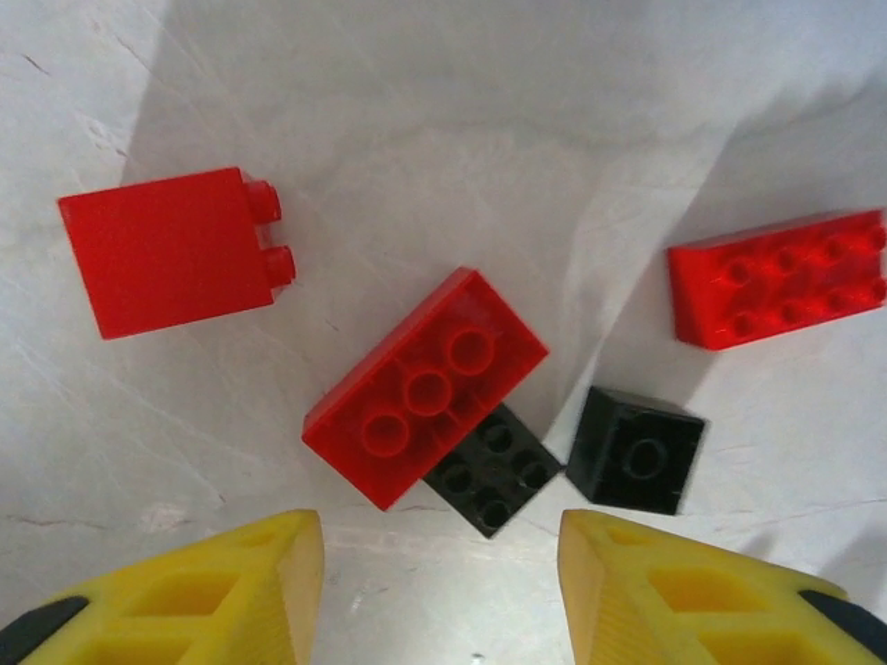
Q1. Would moving the black brick at 492,474 a bit to the right, as the camera sees it, bring it sideways closer to the longer red brick at 779,277?
A1. yes

Q2. Which direction, left or right, do you sweep the longer red brick at 779,277 to get it closer to the gripper, as the camera sees it?
A2. left

Q3. Suppose the picture is reflected across a vertical line. Would the red block at 167,270 then sit to the left or right of the black brick at 492,474?
A3. right

Q4. With y growing downward, would a filter keeping objects whose y is greater than the y of the red block at 167,270 keep the black brick at 492,474?
A4. yes

Q5. Reading the image from its top edge downward, does the black brick at 492,474 come before the longer red brick at 779,277?
A5. no

Q6. Is the strip of image to the left of the red block at 167,270 wider than the strip to its right?
A6. no

